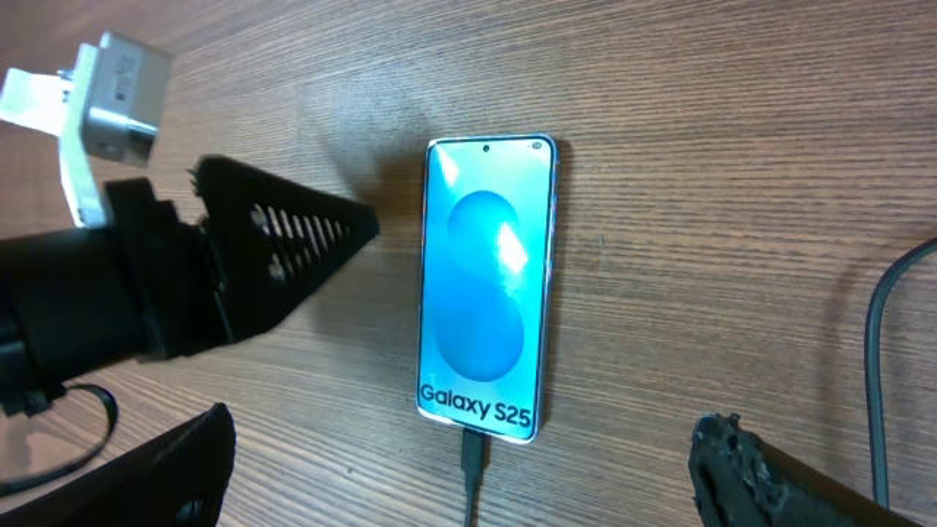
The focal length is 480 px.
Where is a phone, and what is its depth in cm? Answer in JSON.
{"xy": [489, 188], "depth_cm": 22.9}
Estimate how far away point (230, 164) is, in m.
0.17
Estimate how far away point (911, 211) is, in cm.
16.4
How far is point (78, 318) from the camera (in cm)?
16.1
